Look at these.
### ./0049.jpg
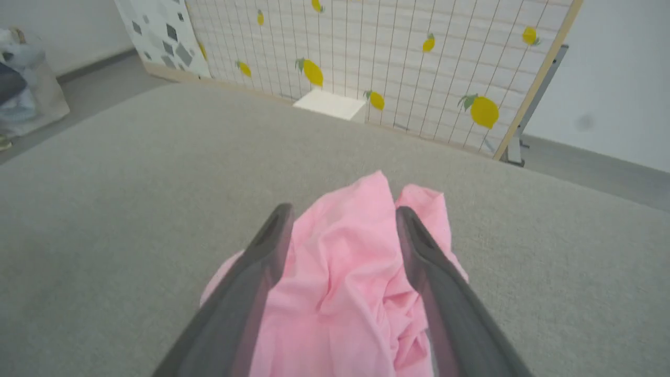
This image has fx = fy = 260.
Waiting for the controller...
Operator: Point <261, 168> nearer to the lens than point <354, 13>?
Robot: yep
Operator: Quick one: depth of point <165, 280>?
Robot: Estimated at 22.3 centimeters.
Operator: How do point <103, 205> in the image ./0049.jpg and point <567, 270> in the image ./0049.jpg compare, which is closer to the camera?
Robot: Point <567, 270> in the image ./0049.jpg is nearer.
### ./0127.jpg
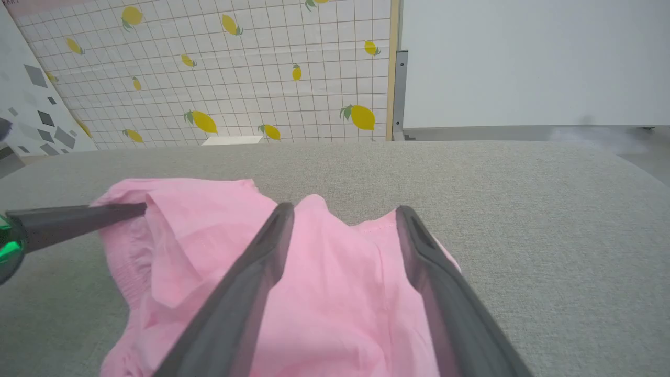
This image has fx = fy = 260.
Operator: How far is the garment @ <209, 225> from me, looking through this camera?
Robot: Roughly 18.7 centimeters from the viewpoint.
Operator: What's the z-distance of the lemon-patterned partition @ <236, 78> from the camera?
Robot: Around 85.0 centimeters.
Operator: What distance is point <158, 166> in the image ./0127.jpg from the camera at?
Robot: About 38.5 centimeters from the camera.
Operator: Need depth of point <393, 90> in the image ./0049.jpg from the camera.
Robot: Somewhere near 84.6 centimeters.
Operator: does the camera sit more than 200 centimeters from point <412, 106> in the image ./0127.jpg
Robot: nope
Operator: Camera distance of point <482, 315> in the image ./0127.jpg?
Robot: Point <482, 315> in the image ./0127.jpg sits about 6.3 centimeters away.
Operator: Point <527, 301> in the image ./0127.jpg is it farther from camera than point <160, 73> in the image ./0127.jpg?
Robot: nope
